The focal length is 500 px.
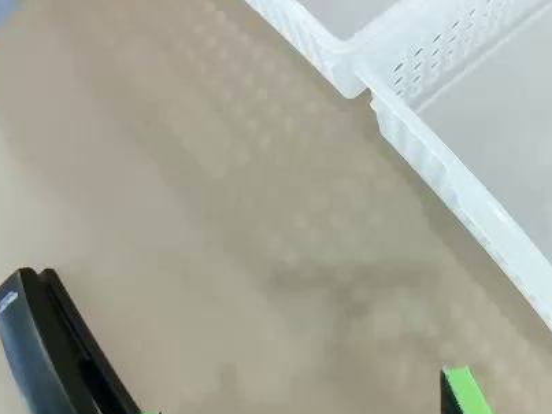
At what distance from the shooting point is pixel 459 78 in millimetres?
269

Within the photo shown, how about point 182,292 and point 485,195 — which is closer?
point 485,195

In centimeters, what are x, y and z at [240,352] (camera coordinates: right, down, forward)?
(-1.7, 7.1, 23.4)

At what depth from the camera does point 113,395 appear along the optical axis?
22.4cm

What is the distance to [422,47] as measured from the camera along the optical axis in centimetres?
22.6

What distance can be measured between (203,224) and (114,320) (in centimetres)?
6.7

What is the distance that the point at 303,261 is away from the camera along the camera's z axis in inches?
9.62

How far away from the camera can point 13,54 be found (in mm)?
284

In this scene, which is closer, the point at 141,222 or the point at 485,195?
the point at 485,195

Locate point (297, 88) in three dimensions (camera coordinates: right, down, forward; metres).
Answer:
(0.012, -0.065, 0.267)

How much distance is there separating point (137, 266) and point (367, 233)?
11.8cm

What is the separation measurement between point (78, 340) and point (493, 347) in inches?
8.31

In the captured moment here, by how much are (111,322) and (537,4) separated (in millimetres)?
322

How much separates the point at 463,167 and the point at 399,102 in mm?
35

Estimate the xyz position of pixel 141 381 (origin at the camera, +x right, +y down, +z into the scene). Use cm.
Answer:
(-6.8, 8.6, 23.1)

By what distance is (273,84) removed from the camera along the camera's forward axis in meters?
0.269

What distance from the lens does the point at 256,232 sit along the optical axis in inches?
9.80

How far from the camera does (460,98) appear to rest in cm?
26.6

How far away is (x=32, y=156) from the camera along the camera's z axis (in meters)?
0.264

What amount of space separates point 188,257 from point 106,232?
4.7cm
